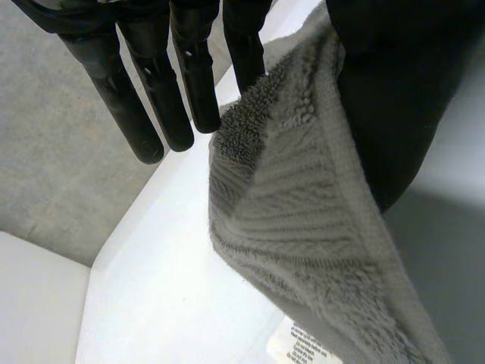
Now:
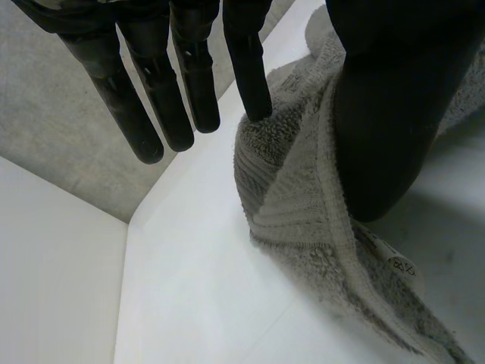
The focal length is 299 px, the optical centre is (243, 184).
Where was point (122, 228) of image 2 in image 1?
[83, 272]
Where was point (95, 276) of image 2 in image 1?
[47, 334]
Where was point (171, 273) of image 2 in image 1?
[125, 329]
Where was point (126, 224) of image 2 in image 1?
[89, 267]
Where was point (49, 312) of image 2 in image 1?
out of view
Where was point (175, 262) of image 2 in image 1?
[129, 316]
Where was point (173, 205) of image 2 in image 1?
[133, 249]
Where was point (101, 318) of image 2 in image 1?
out of view
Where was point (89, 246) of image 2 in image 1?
[42, 299]
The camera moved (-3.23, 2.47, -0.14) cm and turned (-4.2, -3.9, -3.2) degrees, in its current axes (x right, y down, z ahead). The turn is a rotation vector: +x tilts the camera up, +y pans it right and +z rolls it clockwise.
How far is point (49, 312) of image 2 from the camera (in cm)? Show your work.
Match in image 1: out of view, so can't triangulate
Depth ≈ 34.6 cm
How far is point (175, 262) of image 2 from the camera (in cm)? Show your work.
Match in image 1: (129, 316)
Lens distortion: small
Without the rotation = (129, 316) rotated by (4.2, 3.9, 3.2) degrees = (148, 282)
Disparity in x = 148 - 175 = -27 px
Pixels from centre = 148 - 243 = -95 px
Depth = (focal length * move right - pixels from centre * move ahead) / disparity = (299 * (-3.23) - (-95) * (-0.14)) / (-27) = (-965.77 - 13.3) / (-27) = -979.07 / (-27) = 36.3 cm
